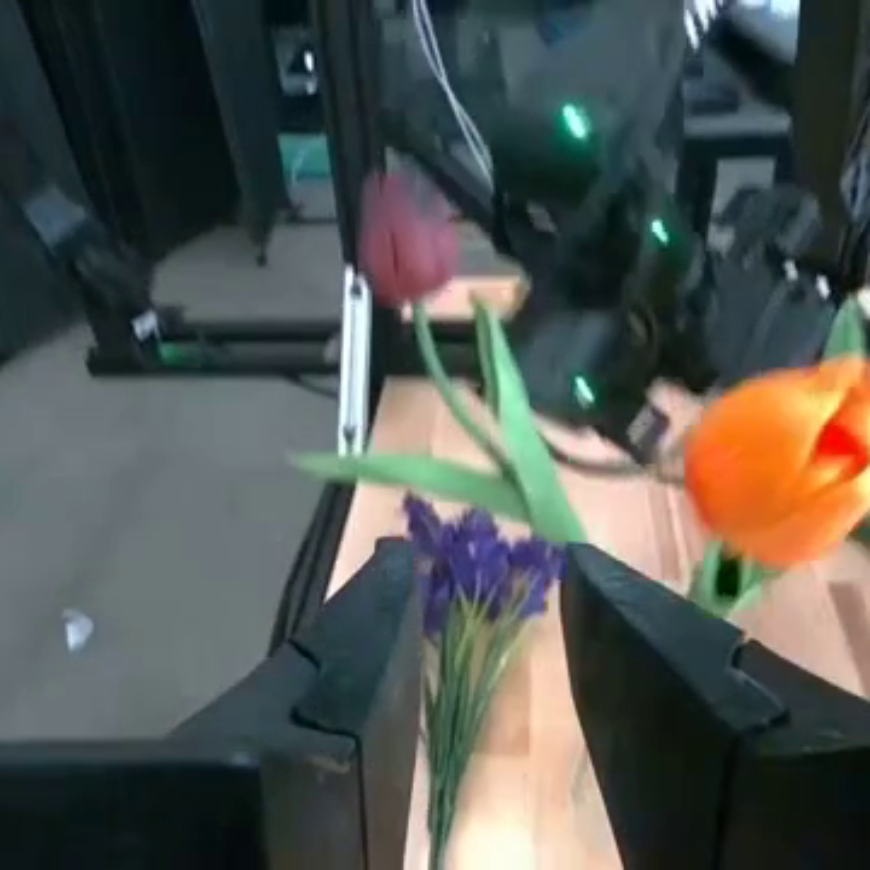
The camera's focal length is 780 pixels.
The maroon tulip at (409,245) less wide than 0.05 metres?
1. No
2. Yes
2
